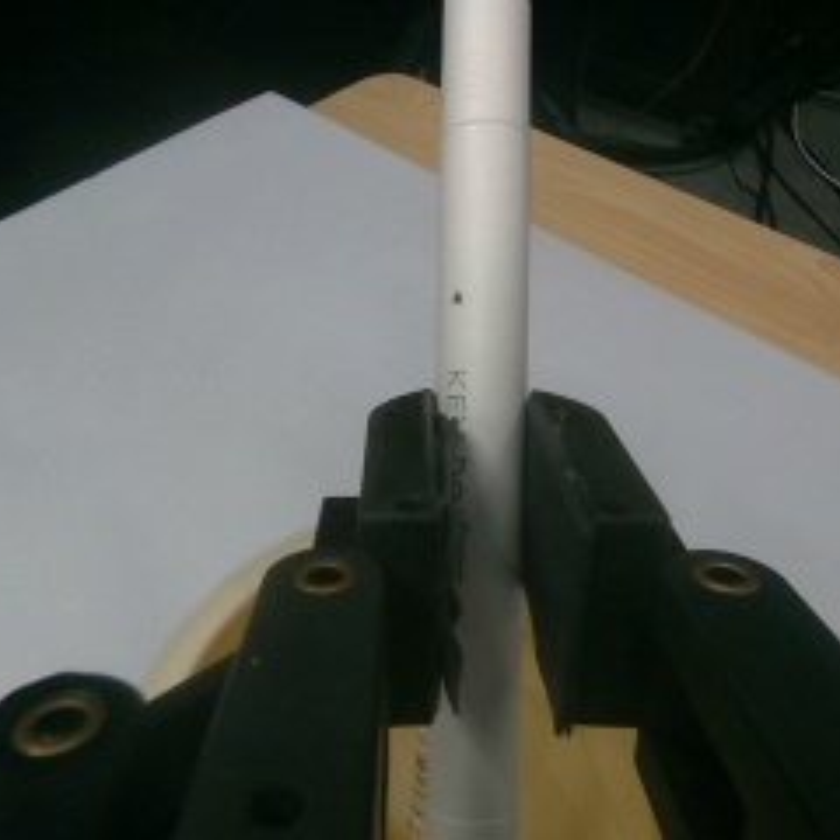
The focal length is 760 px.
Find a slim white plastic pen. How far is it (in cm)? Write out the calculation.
Pixel: (484, 281)
Opposite edges: (446, 419), (523, 421)
Size in the image = sqrt((523 - 446)^2 + (421 - 419)^2) = 77 px
Real size: about 1.0 cm
Distance = focal length * real size / size in the image = 760 * 1.0 / 77 = 9.9 cm
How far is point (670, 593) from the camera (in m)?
0.07
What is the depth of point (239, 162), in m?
0.42
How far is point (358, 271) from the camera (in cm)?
35.2
